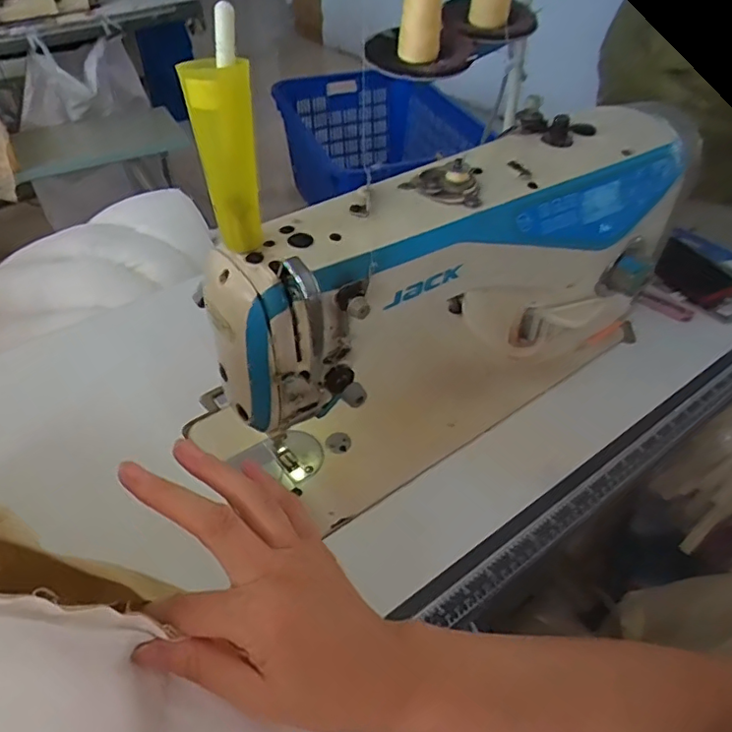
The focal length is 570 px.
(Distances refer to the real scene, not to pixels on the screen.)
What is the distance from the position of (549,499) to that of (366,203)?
1.004ft

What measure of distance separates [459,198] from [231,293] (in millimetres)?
189

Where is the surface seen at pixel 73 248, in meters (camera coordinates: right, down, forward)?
(-0.436, -0.175, 0.854)

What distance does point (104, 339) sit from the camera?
0.750 metres

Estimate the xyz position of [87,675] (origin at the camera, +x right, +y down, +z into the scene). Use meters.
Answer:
(-0.112, 0.124, 0.230)

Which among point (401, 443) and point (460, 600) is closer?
point (460, 600)

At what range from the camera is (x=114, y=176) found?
2054 mm

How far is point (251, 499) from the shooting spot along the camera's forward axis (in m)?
0.283

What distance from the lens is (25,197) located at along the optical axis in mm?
1786

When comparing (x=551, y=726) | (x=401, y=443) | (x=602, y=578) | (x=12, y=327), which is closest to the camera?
(x=551, y=726)

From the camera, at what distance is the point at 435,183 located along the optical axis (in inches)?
17.66

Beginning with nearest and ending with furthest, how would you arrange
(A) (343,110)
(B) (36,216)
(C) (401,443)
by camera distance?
(C) (401,443) < (B) (36,216) < (A) (343,110)

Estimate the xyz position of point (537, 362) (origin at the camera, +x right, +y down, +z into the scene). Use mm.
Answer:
(180, -4, 602)

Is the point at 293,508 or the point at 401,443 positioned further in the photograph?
the point at 401,443

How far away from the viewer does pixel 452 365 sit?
599 millimetres

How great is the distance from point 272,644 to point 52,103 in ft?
6.042

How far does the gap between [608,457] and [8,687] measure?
488 millimetres

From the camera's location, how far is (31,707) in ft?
0.688

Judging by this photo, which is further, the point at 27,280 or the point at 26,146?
the point at 26,146

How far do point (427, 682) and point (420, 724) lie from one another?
0.066 feet

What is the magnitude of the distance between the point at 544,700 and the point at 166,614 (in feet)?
0.617

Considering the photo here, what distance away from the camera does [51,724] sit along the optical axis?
215 mm

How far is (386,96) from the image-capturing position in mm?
2279
